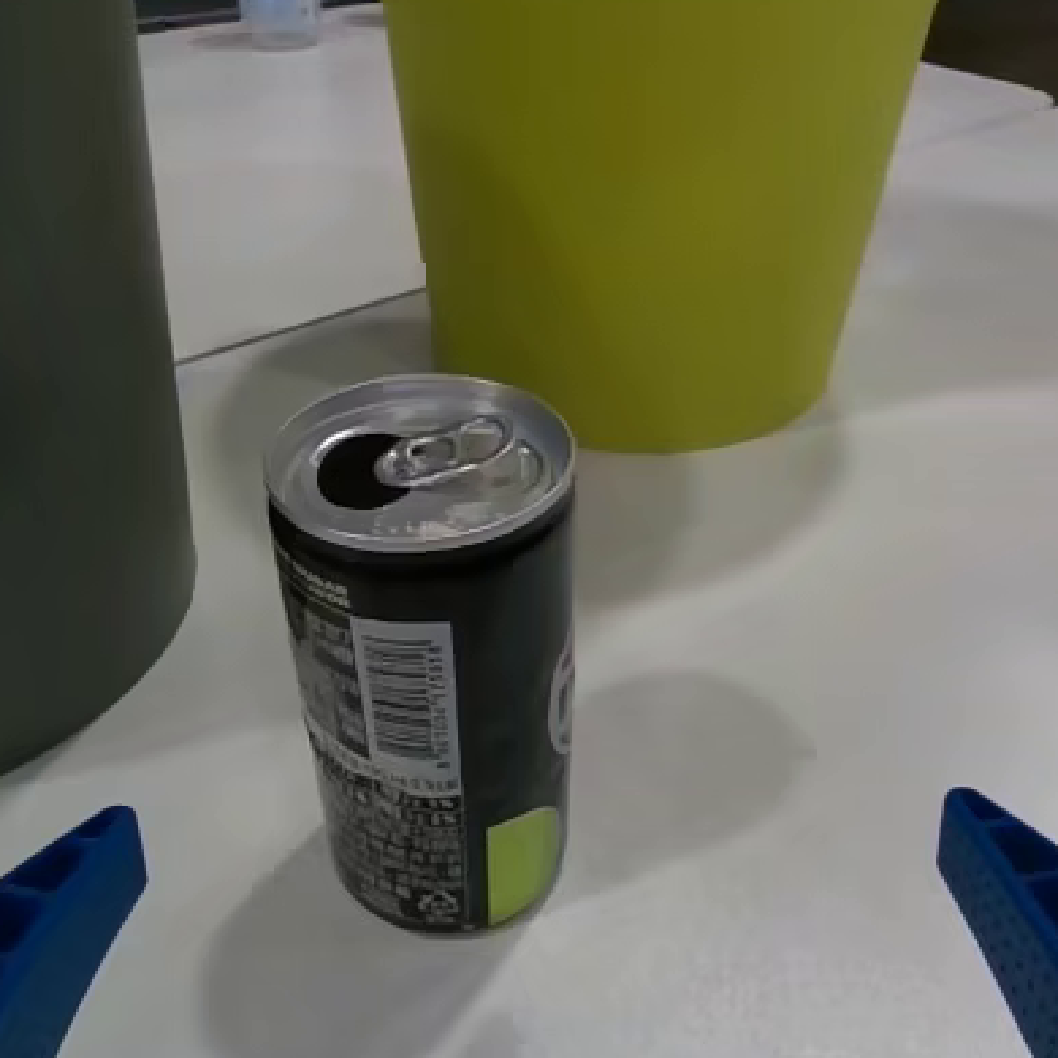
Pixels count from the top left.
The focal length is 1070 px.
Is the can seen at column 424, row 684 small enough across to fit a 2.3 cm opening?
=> nope
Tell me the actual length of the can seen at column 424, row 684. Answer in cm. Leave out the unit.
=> 11.2
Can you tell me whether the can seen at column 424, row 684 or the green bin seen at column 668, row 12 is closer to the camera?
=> can
